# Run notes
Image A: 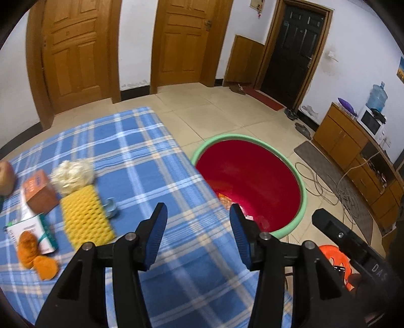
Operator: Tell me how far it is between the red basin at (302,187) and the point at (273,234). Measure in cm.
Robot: Approximately 13.1 centimeters
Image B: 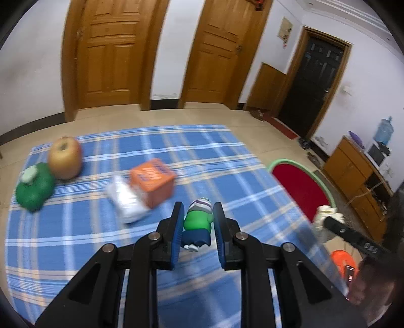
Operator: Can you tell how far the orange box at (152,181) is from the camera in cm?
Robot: Approximately 18.3 centimeters
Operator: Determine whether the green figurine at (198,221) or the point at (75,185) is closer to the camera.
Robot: The green figurine at (198,221)
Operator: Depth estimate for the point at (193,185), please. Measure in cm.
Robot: Approximately 25.3 centimeters
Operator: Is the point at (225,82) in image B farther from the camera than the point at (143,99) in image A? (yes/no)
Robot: Yes
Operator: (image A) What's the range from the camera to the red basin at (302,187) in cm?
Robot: Approximately 26.4 centimeters
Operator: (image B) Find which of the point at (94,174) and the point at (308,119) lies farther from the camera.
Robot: The point at (308,119)
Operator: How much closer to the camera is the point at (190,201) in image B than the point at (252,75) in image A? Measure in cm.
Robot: 202.7 centimeters
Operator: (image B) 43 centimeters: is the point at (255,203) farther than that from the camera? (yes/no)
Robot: No
